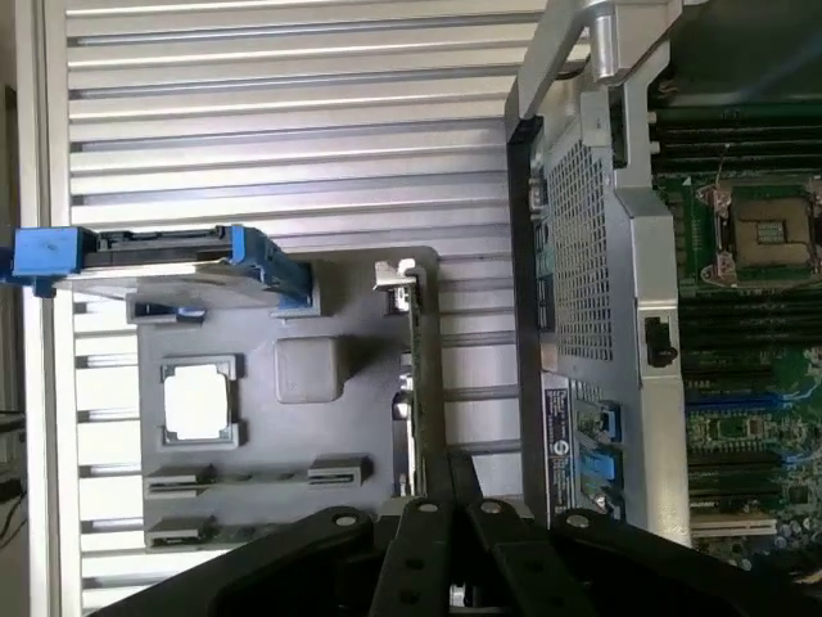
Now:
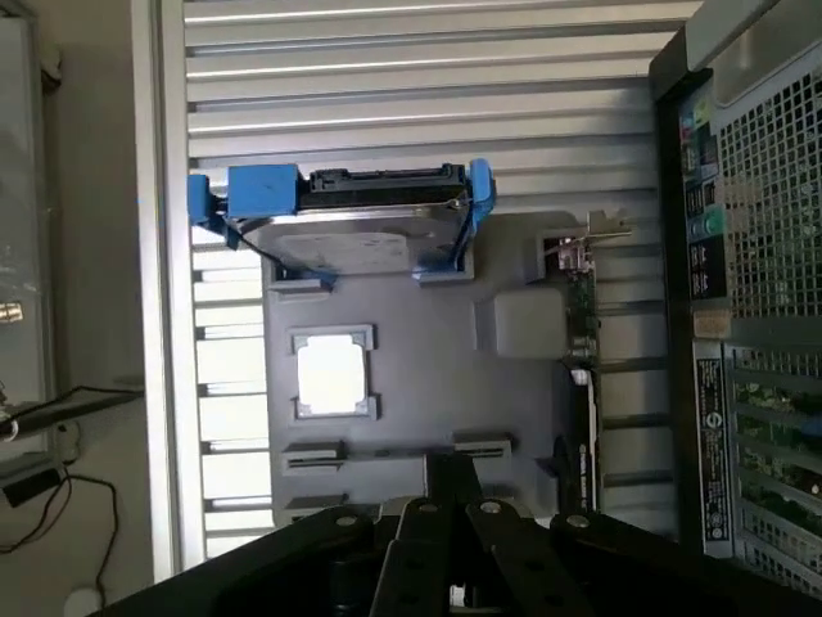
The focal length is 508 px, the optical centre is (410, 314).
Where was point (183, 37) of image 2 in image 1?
[66, 80]
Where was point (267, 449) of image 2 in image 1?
[140, 472]
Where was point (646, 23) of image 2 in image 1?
[506, 66]
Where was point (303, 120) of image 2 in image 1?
[180, 159]
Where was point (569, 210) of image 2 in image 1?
[433, 245]
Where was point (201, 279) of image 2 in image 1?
[84, 310]
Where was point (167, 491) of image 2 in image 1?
[45, 514]
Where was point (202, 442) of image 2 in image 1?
[80, 466]
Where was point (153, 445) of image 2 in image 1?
[32, 469]
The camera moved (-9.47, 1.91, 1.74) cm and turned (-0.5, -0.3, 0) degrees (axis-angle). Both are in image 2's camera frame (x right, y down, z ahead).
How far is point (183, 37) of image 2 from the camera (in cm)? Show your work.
Same point in image 1: (66, 80)
Lens distortion: small
Corrected for the turn = (66, 80) rotated by (0.5, 0.3, 0) degrees = (68, 75)
Shift in x = 68 - 183 = -115 px
Pixels from centre = 68 - 410 = -342 px
Depth = (focal length * move right - pixels from centre * move ahead) / shift = (508 * (-9.47) - (-342) * 1.74) / (-115) = (-4810.76 - (-595.08)) / (-115) = -4215.68 / (-115) = 36.7 cm
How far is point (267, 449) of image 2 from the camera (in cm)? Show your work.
Same point in image 1: (140, 472)
Lens distortion: small
Corrected for the turn = (140, 472) rotated by (0.5, 0.3, 0) degrees = (144, 467)
Shift in x = 144 - 267 = -123 px
Pixels from centre = 144 - 410 = -266 px
Depth = (focal length * move right - pixels from centre * move ahead) / shift = (508 * (-9.47) - (-266) * 1.74) / (-123) = (-4810.76 - (-462.84)) / (-123) = -4347.92 / (-123) = 35.3 cm
